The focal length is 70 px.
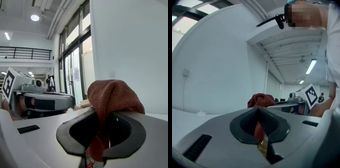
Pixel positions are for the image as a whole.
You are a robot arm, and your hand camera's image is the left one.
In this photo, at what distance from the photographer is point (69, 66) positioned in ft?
9.813

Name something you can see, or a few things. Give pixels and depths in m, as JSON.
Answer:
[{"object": "cloth", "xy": [111, 93], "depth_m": 0.093}]

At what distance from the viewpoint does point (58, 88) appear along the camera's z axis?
426.1 centimetres

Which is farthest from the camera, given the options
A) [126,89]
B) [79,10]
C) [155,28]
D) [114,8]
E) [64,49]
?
[64,49]

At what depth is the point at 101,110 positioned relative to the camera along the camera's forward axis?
0.091 meters

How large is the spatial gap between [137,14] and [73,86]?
108.30 inches

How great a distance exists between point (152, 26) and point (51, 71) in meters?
5.302

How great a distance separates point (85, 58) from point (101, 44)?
1.056m

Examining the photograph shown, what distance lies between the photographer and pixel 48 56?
4775 millimetres

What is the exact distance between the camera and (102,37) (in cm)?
102.2

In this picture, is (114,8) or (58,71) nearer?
(114,8)

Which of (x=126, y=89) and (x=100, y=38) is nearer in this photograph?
(x=126, y=89)

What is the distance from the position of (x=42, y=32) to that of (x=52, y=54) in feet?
6.007

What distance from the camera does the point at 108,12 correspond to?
2.648ft

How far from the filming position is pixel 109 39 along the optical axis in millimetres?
908

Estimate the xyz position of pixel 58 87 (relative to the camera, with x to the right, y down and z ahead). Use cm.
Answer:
(-151.3, 21.0, 425.5)

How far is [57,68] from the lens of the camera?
4.318 metres

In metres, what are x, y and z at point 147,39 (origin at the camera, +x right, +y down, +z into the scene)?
(0.676, -0.482, 0.469)
